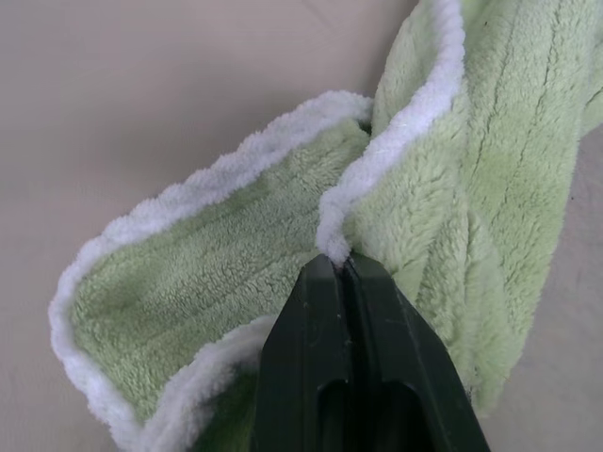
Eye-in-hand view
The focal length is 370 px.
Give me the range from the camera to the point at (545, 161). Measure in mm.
The depth is 112 mm.
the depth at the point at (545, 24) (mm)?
I'd say 113 mm.
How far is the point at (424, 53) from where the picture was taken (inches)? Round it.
Around 5 in.
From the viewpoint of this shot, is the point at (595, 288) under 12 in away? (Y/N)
Y
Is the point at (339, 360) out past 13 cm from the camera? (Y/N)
N
